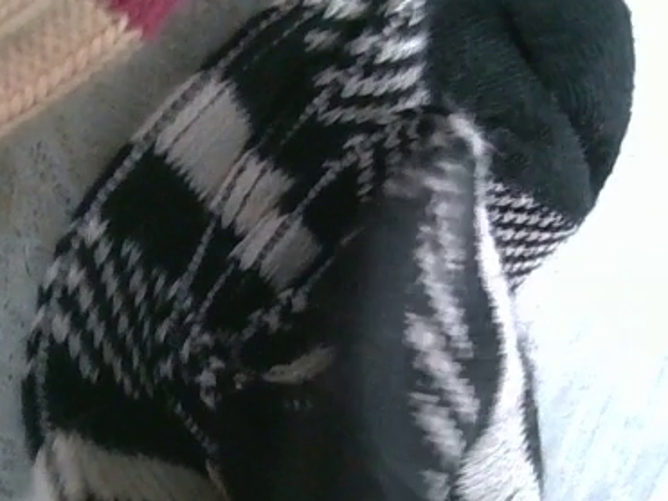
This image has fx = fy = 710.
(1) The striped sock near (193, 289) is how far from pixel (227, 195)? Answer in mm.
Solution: 12
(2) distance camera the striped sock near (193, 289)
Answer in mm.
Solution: 84
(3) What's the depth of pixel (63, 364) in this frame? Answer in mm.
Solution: 80
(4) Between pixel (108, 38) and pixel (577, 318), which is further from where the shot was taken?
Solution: pixel (577, 318)
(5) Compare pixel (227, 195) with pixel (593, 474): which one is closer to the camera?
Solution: pixel (227, 195)
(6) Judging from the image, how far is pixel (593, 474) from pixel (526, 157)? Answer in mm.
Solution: 176
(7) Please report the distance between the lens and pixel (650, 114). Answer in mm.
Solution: 196
